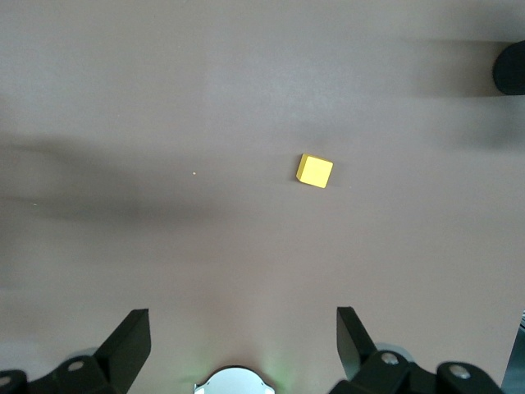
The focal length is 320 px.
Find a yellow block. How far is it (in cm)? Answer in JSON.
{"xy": [314, 170], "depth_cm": 57.9}
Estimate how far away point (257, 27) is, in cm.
55.6
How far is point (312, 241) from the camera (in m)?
0.665
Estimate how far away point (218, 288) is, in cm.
68.1
